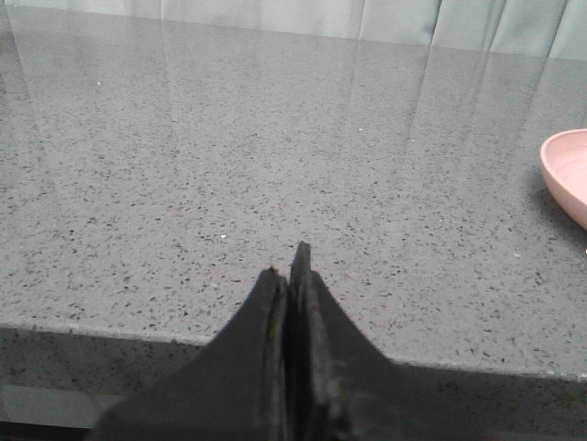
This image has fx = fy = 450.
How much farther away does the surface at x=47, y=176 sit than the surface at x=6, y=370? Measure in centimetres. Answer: 9.3 cm
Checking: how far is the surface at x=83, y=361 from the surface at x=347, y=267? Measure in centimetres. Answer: 12.3 cm
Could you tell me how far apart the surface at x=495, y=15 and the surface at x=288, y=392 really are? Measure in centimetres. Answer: 75.2 cm
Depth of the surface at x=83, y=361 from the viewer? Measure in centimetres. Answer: 18.2 cm
